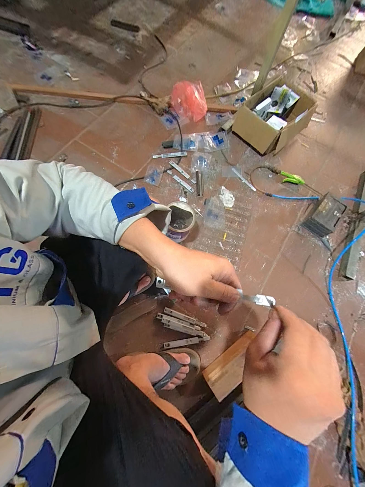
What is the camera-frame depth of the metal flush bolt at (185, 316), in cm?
71.5
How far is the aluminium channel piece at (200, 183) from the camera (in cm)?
90.7
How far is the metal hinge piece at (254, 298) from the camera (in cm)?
25.8
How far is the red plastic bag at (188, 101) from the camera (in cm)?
98.5
